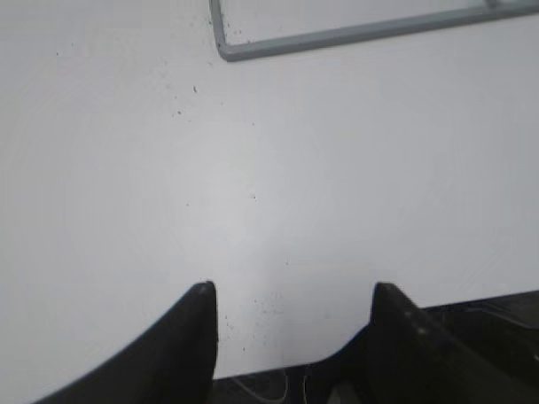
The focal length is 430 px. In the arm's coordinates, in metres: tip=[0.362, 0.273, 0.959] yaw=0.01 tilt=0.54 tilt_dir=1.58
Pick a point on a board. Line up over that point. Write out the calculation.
Board: pixel (231, 50)
Where the gripper would land: (289, 295)
Gap right in the image ≈ -0.046 m
Gap up in the image ≈ 0.186 m
Image right, in the arm's axes = (cos(yaw), sin(yaw)) = (cos(0.01), sin(0.01)) = (1.000, 0.010)
Image up, in the arm's axes = (-sin(yaw), cos(yaw)) = (-0.010, 1.000)
Move = gap right × image right + gap up × image up = -0.046 × (1.000, 0.010) + 0.186 × (-0.010, 1.000) = (-0.048, 0.186) m
Target = tip + move = (0.362, 0.273) + (-0.048, 0.186) = (0.314, 0.459) m
Distance to move = √((-0.048)² + 0.186²) = 0.192 m
Lined up before the move (within 0.02 m)? 0.192 ≥ 0.02, so no
